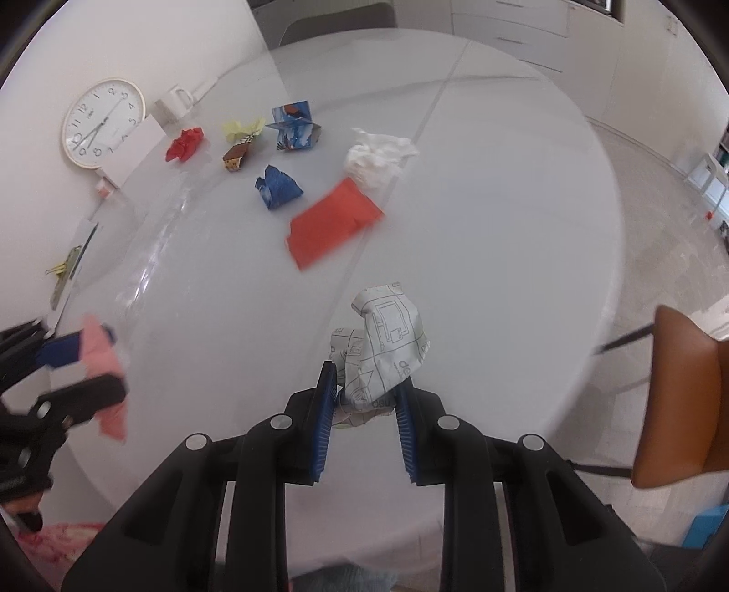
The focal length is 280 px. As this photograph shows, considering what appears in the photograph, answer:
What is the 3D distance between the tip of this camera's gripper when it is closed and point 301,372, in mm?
75

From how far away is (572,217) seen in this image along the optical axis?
192 mm

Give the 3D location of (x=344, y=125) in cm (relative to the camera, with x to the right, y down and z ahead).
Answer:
(-2.5, -21.8, 30.1)

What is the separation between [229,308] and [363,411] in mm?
174

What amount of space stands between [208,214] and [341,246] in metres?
0.186

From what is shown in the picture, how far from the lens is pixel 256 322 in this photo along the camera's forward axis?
0.211 m

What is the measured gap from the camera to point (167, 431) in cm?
18.6

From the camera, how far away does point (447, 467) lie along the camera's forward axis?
0.207 ft

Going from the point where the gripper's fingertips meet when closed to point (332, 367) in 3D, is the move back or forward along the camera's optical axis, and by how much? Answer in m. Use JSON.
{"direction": "back", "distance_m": 0.021}

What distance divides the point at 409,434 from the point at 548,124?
385 millimetres

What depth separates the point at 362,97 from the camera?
12.94 inches

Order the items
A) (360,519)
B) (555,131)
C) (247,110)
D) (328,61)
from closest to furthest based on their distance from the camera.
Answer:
(360,519)
(555,131)
(247,110)
(328,61)

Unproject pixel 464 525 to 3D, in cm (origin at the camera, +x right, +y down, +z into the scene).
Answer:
(2.0, 4.4, 3.9)

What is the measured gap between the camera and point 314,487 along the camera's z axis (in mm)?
154

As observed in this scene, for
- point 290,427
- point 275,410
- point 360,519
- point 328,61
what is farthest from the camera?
point 328,61

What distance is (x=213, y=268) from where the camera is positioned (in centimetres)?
24.5

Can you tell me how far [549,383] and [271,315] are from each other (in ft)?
0.683

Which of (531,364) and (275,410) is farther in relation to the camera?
(275,410)

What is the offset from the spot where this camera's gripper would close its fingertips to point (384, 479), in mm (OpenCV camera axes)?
(11, 75, 20)

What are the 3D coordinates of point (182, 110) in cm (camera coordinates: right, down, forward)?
(-49.7, -51.7, 50.9)

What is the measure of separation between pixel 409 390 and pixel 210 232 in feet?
0.904

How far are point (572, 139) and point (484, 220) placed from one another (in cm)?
20.9

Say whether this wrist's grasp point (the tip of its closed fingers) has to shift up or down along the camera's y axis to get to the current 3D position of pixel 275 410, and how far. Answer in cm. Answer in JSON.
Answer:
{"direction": "down", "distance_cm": 4.1}

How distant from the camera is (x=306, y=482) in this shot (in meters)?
0.062

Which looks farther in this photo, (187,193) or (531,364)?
(187,193)

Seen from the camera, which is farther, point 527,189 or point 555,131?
point 555,131

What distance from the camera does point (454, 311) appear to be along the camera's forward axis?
7.25 inches
